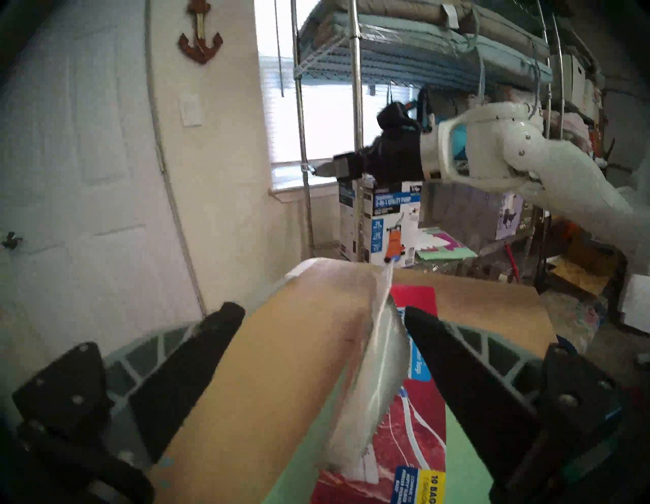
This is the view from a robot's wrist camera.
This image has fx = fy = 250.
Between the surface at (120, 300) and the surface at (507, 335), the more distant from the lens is the surface at (120, 300).
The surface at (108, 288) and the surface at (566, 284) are 268 centimetres apart.
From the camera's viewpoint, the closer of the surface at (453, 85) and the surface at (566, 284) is the surface at (453, 85).
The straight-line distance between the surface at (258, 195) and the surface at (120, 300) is 77 centimetres.
